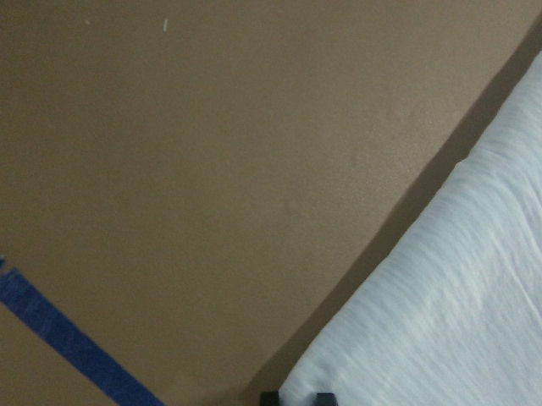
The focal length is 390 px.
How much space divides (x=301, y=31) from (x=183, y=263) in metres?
0.11

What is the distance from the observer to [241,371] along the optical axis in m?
0.16

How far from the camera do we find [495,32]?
21.4 centimetres

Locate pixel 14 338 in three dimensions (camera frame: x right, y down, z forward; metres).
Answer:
(-0.085, 0.045, 0.130)

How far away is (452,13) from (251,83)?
0.12 m

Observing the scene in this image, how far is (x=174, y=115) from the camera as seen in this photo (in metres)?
0.15

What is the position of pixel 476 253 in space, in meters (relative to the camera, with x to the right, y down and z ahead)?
(0.094, 0.022, 0.181)

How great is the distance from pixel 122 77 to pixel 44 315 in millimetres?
89

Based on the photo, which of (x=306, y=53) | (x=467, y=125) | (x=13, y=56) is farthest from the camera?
(x=467, y=125)

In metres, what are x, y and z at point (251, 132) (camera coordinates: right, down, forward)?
(-0.008, -0.030, 0.162)

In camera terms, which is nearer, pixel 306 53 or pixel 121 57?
pixel 121 57

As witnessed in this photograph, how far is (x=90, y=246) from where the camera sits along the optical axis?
0.458 ft

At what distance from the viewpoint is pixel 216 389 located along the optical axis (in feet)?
0.51

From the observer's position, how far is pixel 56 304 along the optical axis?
136mm

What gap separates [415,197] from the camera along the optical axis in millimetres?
191

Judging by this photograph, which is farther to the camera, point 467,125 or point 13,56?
point 467,125

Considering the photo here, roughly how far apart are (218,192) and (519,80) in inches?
7.22

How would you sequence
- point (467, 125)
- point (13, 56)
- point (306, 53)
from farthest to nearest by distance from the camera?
point (467, 125)
point (306, 53)
point (13, 56)

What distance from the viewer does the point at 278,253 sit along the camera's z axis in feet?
0.54

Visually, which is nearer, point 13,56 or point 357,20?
point 13,56

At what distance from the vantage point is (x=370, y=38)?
18.4 cm

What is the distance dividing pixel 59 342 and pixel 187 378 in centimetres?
4.7

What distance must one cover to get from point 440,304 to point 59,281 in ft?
0.51
